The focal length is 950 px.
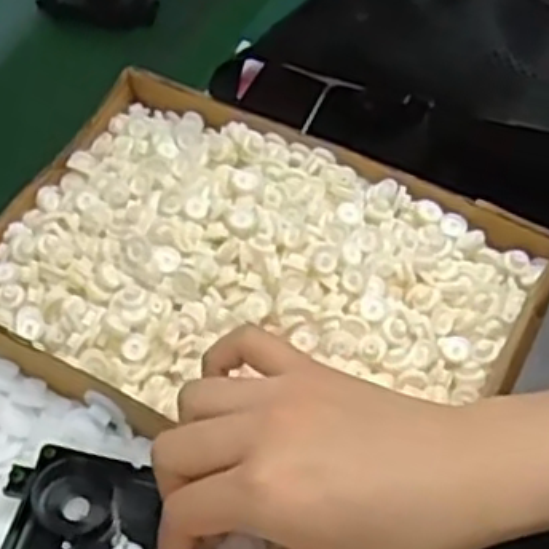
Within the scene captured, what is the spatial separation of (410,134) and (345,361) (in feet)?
0.442

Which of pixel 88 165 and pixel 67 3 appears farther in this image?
pixel 67 3

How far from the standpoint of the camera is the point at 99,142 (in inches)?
19.90

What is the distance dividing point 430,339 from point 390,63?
153 millimetres

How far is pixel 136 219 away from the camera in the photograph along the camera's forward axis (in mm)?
466

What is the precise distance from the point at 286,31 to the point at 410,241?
0.484ft

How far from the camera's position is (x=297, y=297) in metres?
0.448

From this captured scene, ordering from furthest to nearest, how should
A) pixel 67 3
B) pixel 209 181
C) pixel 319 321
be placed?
pixel 67 3
pixel 209 181
pixel 319 321

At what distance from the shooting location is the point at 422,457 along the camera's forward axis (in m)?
0.349

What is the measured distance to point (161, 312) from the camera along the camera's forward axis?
45.3 cm

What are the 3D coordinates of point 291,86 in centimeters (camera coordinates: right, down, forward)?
(0.9, -10.5, 53.5)

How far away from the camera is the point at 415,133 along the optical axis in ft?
1.617

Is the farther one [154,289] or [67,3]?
[67,3]

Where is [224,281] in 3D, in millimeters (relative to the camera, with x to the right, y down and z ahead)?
(-24, 3, 455)

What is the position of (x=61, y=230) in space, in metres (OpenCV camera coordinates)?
(-0.106, -0.022, 0.473)

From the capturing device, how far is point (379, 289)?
44.8 cm

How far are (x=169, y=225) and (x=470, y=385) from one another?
0.163 m

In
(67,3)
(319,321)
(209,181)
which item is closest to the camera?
(319,321)

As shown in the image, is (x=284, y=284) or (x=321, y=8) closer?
(x=284, y=284)

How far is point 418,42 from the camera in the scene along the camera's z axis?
0.489 metres

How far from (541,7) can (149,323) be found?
10.04 inches

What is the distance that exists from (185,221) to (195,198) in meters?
0.014

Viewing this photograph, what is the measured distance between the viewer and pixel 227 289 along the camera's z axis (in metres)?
0.454
